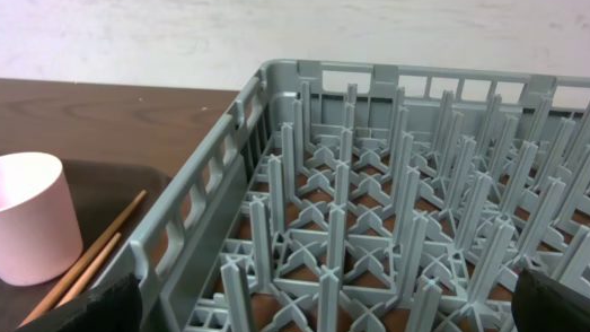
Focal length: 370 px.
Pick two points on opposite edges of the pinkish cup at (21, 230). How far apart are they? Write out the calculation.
Actual span: about 10.3 cm
Edges: (3, 155), (35, 284)
Apparent span = sqrt((35 - 3)^2 + (284 - 155)^2) = 133 px
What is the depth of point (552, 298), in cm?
7.6
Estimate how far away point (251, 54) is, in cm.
58.3
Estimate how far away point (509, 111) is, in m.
0.45
